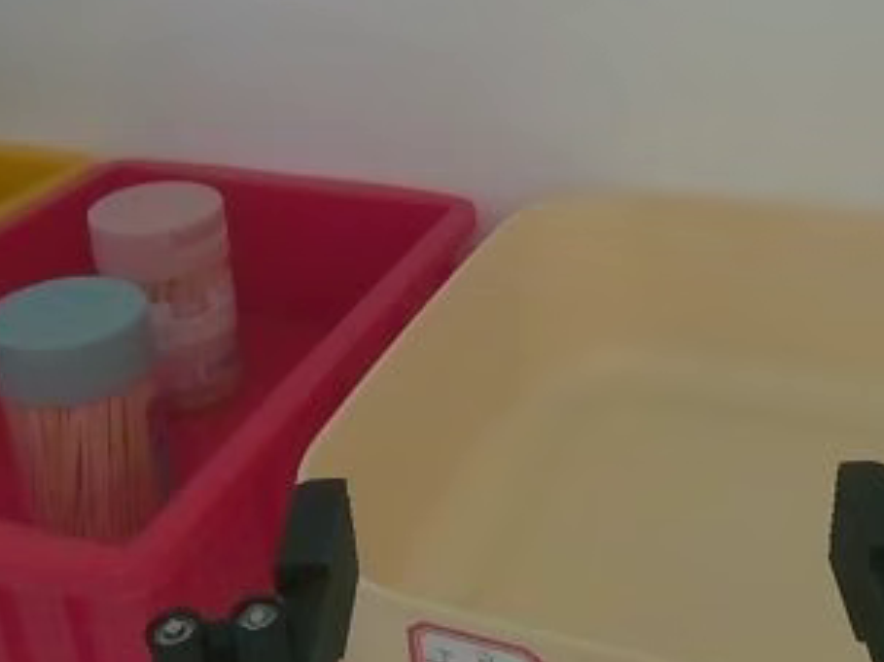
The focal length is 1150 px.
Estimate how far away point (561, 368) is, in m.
0.461
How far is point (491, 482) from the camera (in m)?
0.405
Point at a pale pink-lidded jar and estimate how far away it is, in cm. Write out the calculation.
Location: (156, 234)
Edges: (152, 185), (179, 402)
Apparent size = √((179 − 152)² + (402 − 185)²) = 219 px
True size ≈ 8.3 cm
Depth = focal length × true size / apparent size = 1150 × 8.3 / 219 = 43.6 cm
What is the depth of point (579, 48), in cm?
44.5
